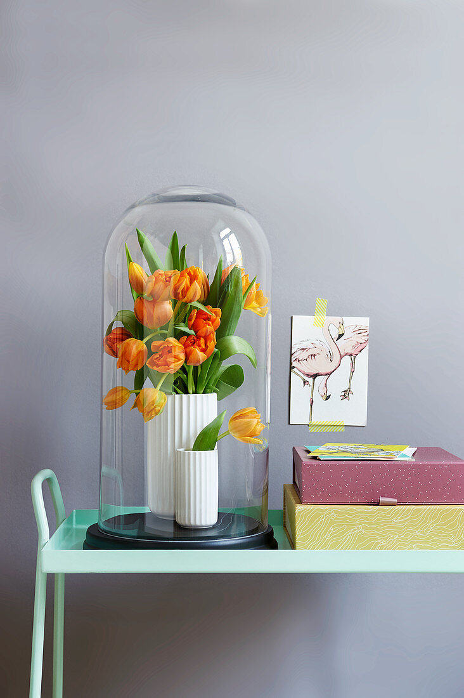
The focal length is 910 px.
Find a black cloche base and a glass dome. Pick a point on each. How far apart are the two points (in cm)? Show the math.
Black cloche base: pixel (179, 535), depth ~ 126.4 cm
Glass dome: pixel (184, 376), depth ~ 130.6 cm
Difference in the image plane ~ 22.0 cm
Depth difference = 130.6 - 126.4 = 4.2 cm
Total distance = sqrt(difference in the image plane**2 + depth difference**2) = sqrt(22.0**2 + 4.2**2) = 22.4 cm
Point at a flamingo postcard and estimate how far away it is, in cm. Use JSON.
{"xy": [329, 370], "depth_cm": 163.4}
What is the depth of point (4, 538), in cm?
159.1
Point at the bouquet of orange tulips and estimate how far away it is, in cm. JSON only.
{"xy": [180, 329], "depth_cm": 129.2}
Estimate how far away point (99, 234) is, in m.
1.618
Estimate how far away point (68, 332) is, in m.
1.611
